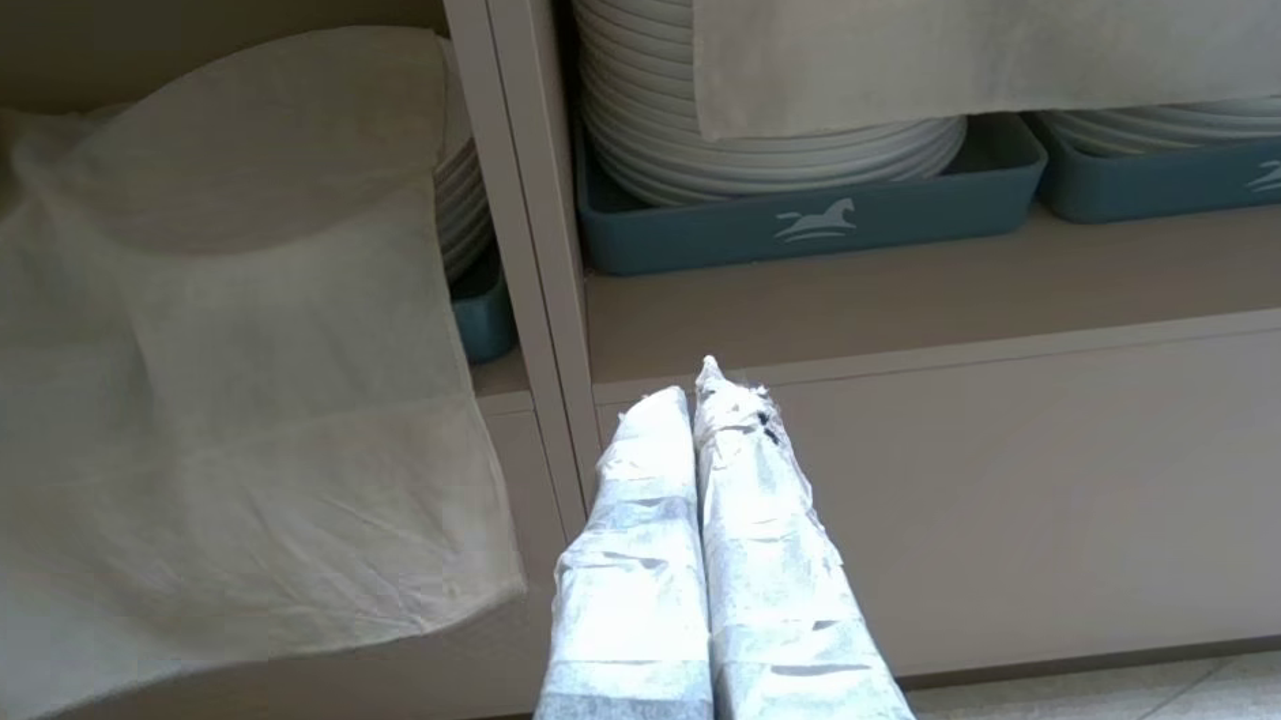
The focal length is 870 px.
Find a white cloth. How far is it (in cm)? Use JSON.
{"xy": [123, 471], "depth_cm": 44.2}
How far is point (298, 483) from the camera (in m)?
0.45
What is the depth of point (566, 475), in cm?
48.7
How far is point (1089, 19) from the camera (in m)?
0.41
